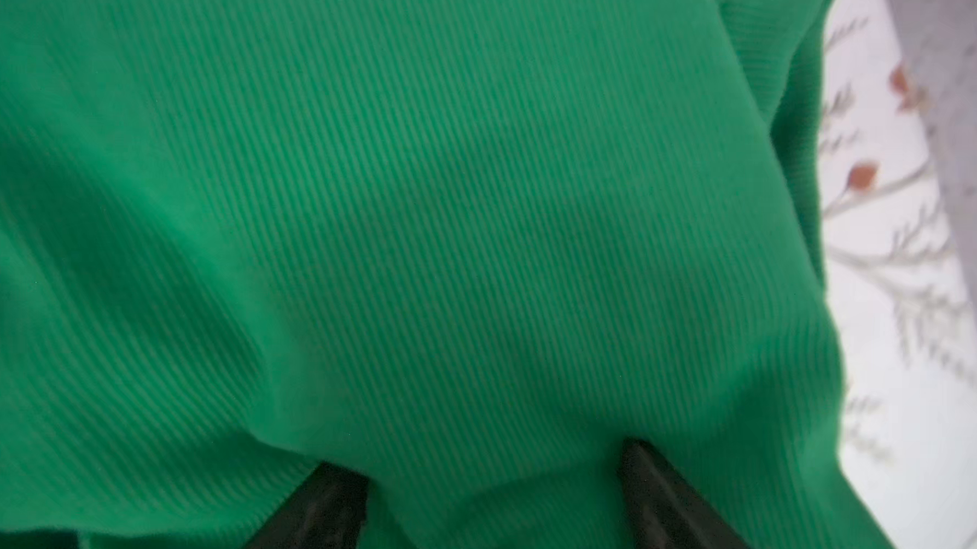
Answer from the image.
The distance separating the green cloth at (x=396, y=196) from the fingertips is 7 centimetres.
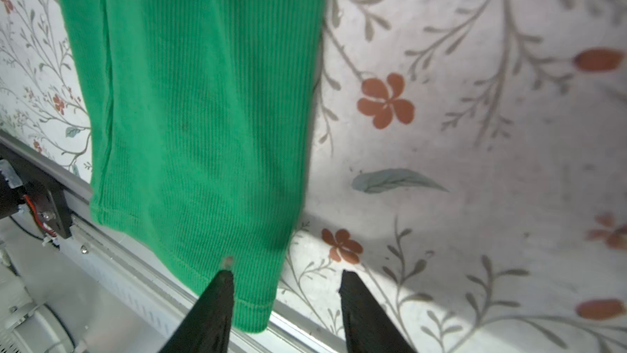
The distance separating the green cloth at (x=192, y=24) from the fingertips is 11 centimetres.
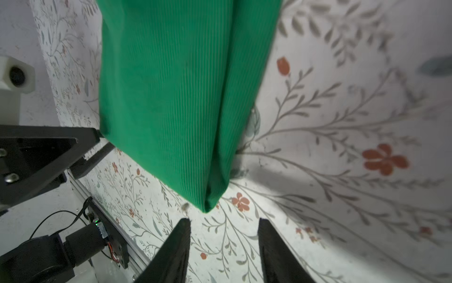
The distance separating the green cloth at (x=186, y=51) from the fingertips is 10 centimetres.
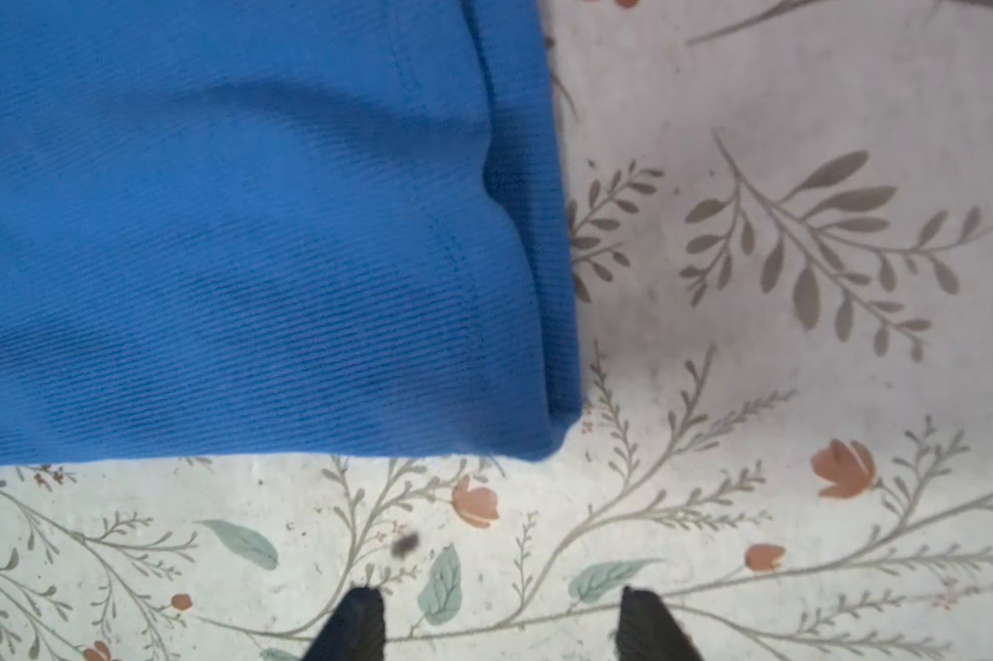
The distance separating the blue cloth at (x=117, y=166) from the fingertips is 12 centimetres.
